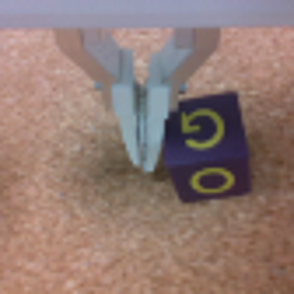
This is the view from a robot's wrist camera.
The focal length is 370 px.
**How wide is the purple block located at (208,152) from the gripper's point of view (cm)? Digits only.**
3.3

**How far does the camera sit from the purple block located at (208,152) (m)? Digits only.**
0.146

